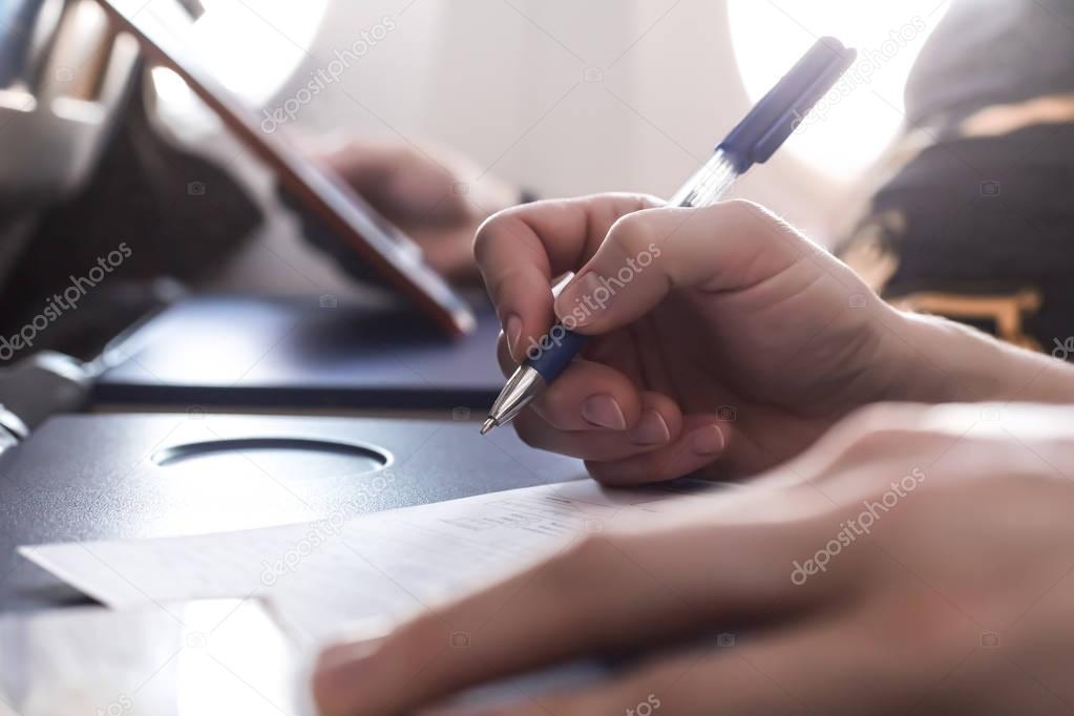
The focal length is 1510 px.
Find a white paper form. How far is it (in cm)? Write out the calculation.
Location: (353, 556)
Edge pixels: (19, 551), (691, 497)
Size in the image = √((691 − 19)² + (551 − 497)²) = 674 px
True size ≈ 14.9 cm
Depth = focal length × true size ÷ size in the image = 1510 × 14.9 ÷ 674 = 33.4 cm
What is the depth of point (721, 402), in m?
0.44
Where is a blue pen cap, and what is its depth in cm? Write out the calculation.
Location: (787, 104)
Edge pixels: (733, 161), (842, 43)
Size in the image = √((842 − 733)² + (161 − 43)²) = 161 px
True size ≈ 4.6 cm
Depth = focal length × true size ÷ size in the image = 1510 × 4.6 ÷ 161 = 43.1 cm
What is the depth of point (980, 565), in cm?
27.3
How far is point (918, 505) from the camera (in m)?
0.28
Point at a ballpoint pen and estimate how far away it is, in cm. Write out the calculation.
Location: (697, 195)
Edge pixels: (481, 434), (839, 44)
Size in the image = √((839 − 481)² + (434 − 44)²) = 529 px
True size ≈ 15.2 cm
Depth = focal length × true size ÷ size in the image = 1510 × 15.2 ÷ 529 = 43.4 cm
